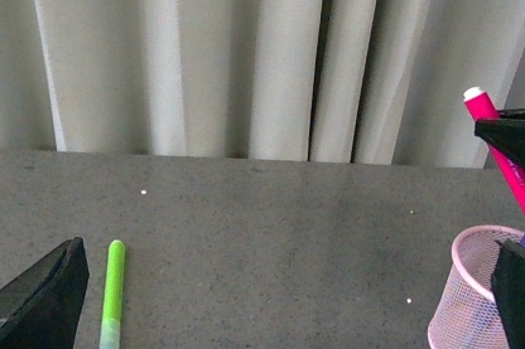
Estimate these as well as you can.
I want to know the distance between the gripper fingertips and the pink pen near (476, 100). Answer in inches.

approx. 9.9 inches

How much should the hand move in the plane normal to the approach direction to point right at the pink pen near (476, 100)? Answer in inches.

5.4 inches to the right and 2.2 inches down

